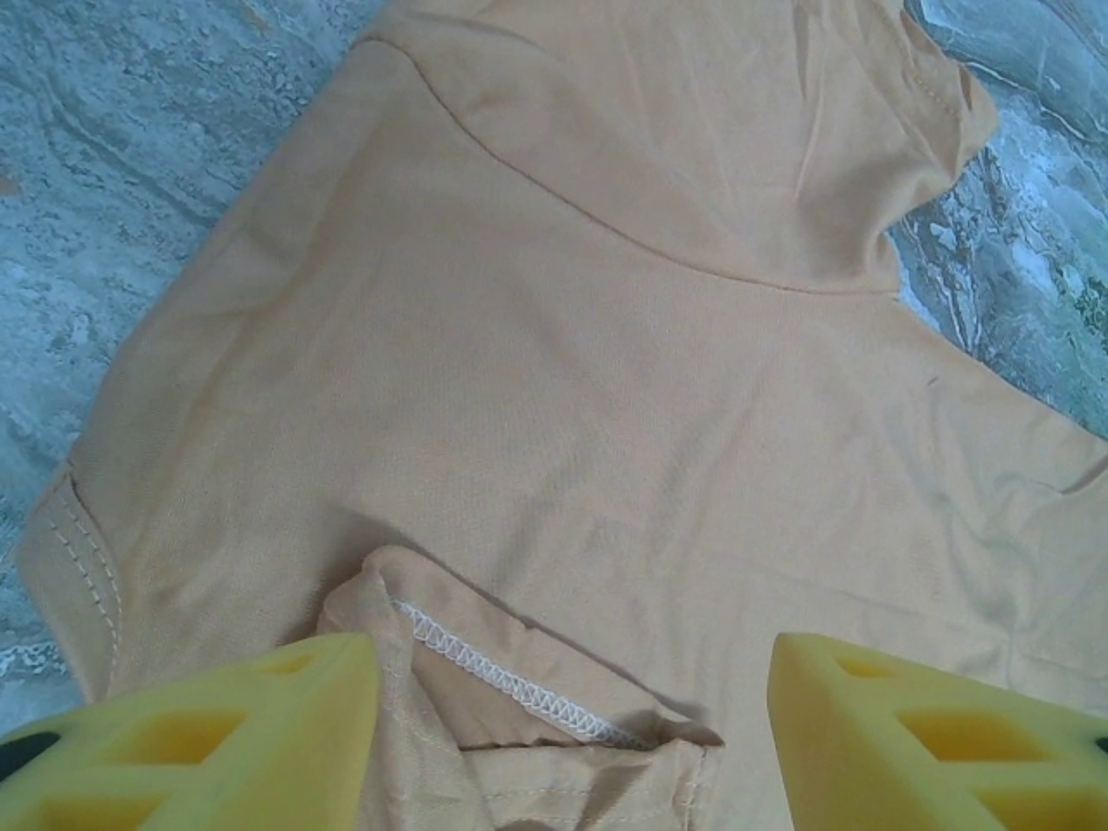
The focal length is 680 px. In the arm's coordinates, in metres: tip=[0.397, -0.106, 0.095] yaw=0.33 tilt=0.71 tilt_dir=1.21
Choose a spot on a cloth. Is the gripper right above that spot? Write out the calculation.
Cloth: pixel (541, 385)
Going straight down, the gripper lands at: (416, 588)
Gap right in the image ≈ 0.032 m
Gap up in the image ≈ 0.049 m
Image right, in the arm's axes = (cos(yaw), sin(yaw)) = (cos(0.33), sin(0.33)) = (0.946, 0.324)
Image up, in the arm's axes = (-sin(yaw), cos(yaw)) = (-0.324, 0.946)
Move = gap right × image right + gap up × image up = 0.032 × (0.946, 0.324) + 0.049 × (-0.324, 0.946) = (0.014, 0.057) m
Goal = tip + move = (0.397, -0.106) + (0.014, 0.057) = (0.411, -0.049) m
Length of the move = √(0.014² + 0.057²) = 0.059 m
Lined up (within 0.02 m)? 0.059 ≥ 0.02, so no
